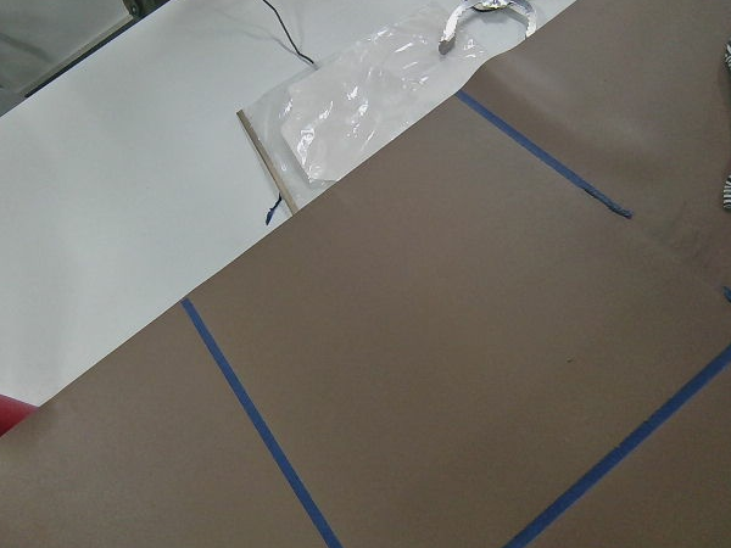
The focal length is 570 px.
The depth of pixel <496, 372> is 20.3 in.
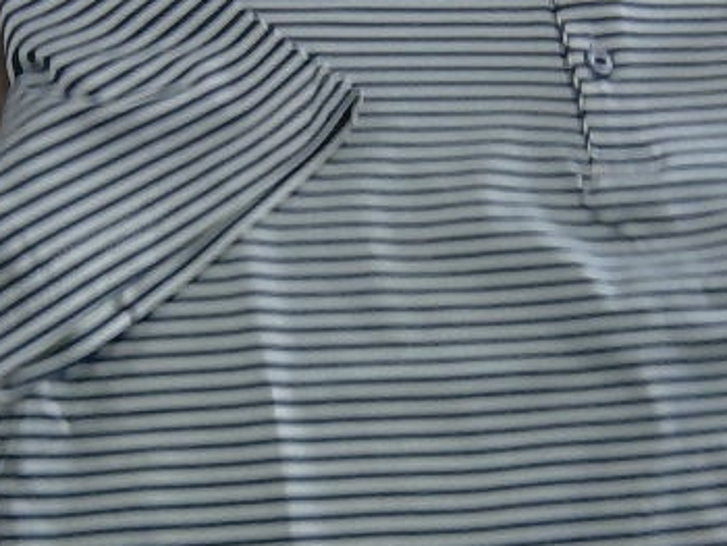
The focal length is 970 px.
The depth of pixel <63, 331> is 11.8 in.
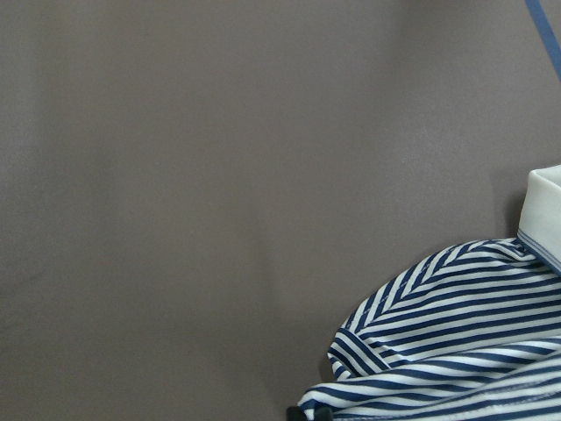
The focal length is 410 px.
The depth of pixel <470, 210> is 9.7 in.
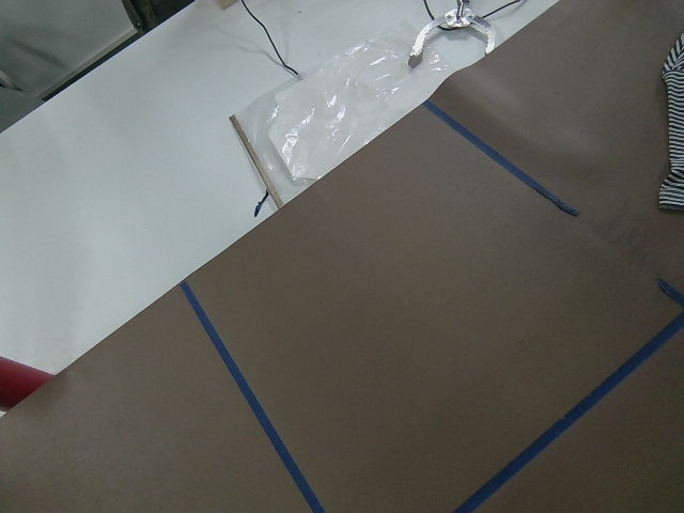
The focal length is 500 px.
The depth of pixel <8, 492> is 22.0 in.
